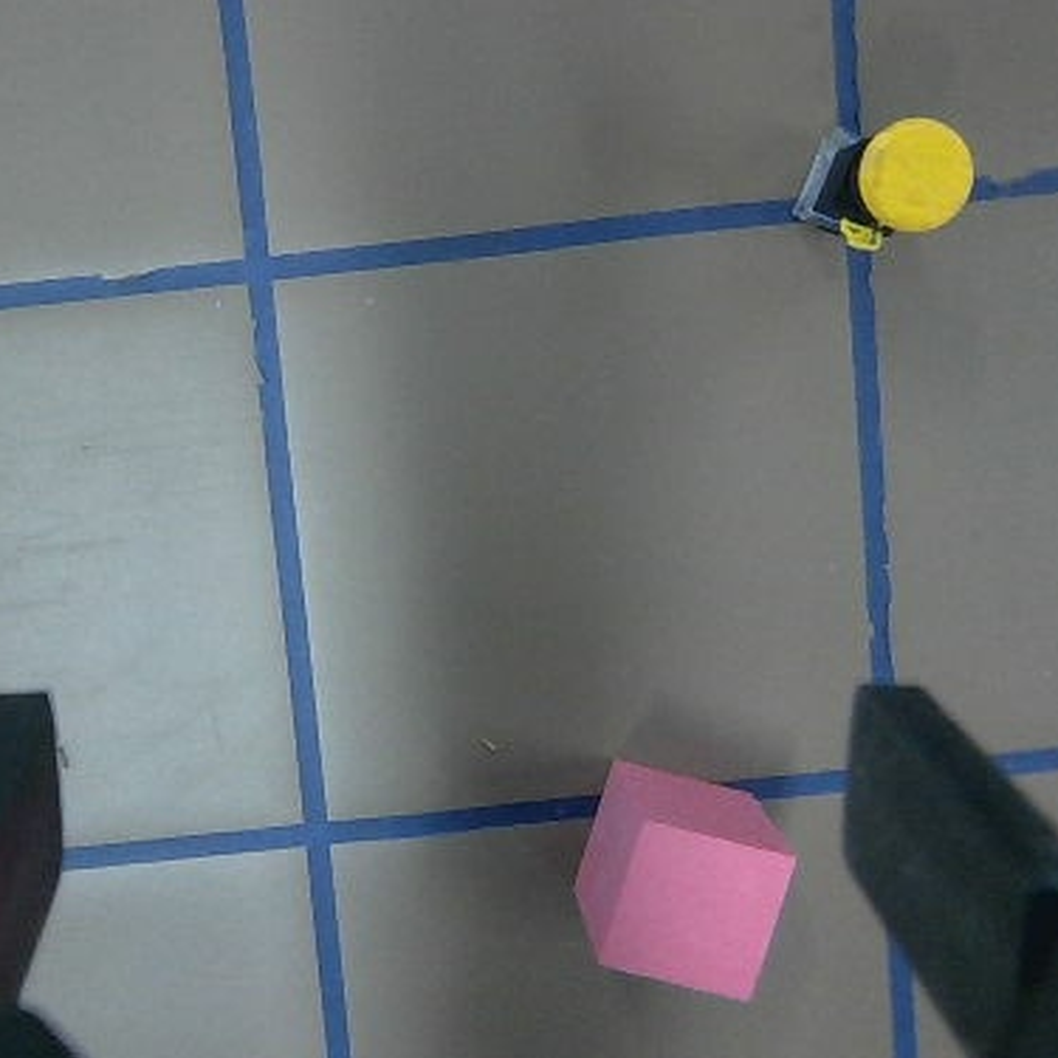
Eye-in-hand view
Prompt: Is the pink cube at <686, 867>'s width bigger than 3 centimetres? (yes/no)
Response: Yes.

